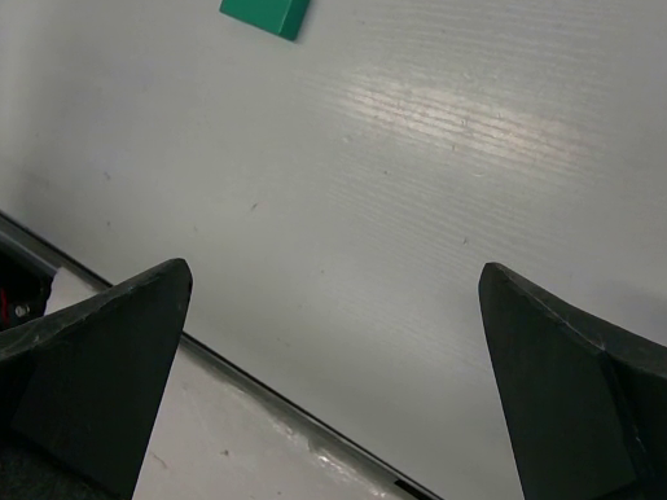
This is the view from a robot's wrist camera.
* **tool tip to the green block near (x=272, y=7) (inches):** 8.8
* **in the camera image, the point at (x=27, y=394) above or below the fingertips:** below
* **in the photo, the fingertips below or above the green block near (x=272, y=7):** below
